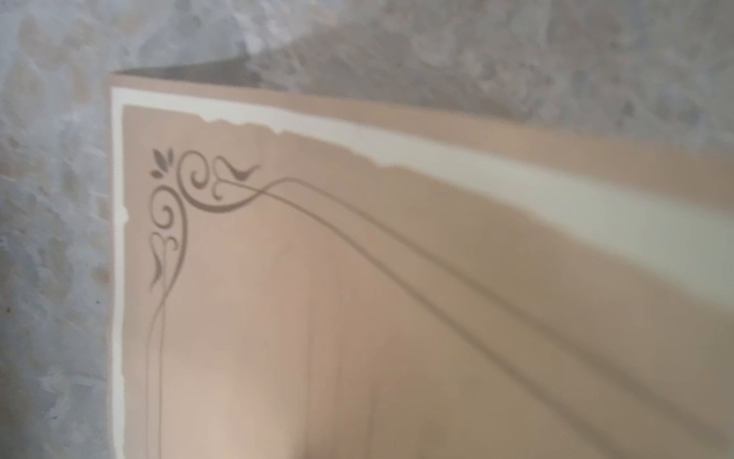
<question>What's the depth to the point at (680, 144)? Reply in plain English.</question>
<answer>Relative to the camera, the point at (680, 144) sits at a depth of 86 millimeters.</answer>
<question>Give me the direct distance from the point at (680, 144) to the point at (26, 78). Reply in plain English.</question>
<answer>Going straight from the point at (680, 144) to the point at (26, 78) covers 146 millimeters.</answer>
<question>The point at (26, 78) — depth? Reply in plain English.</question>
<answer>Seen from the camera, the point at (26, 78) lies at a depth of 105 millimeters.</answer>
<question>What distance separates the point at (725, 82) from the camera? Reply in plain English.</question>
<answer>The camera sees the point at (725, 82) at a depth of 84 millimeters.</answer>
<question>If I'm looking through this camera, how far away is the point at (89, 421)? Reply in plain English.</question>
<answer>The point at (89, 421) appears at a camera distance of 119 millimeters.</answer>
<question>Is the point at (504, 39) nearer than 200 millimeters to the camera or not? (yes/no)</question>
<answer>Yes</answer>
